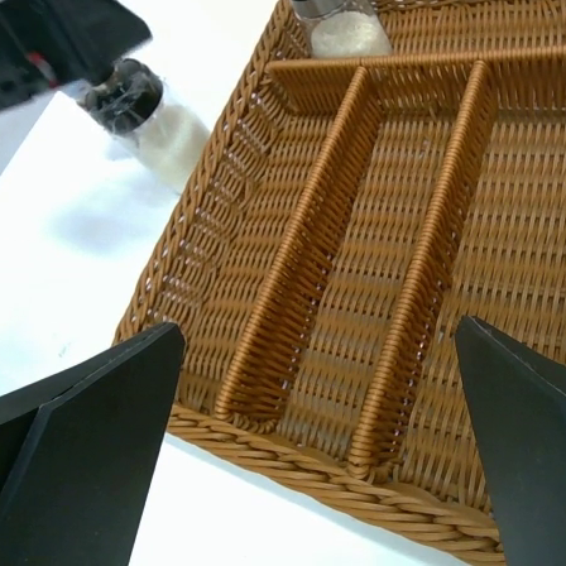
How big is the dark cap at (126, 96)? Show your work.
Physical size: about 5.5 cm
Edge pixels: (99, 123), (152, 72)
Size in pixels = sqrt((152 - 99)^2 + (123 - 72)^2) = 74 px
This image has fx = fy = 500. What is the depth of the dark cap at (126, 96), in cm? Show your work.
Depth = focal length * physical size / size in pixels = 500 * 5.5 / 74 = 37.2 cm
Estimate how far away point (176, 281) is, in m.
0.354
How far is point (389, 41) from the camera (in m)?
0.395
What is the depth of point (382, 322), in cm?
31.4
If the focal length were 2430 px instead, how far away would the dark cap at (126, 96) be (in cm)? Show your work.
Depth = focal length * physical size / size in pixels = 2430 * 5.5 / 74 = 180.6 cm
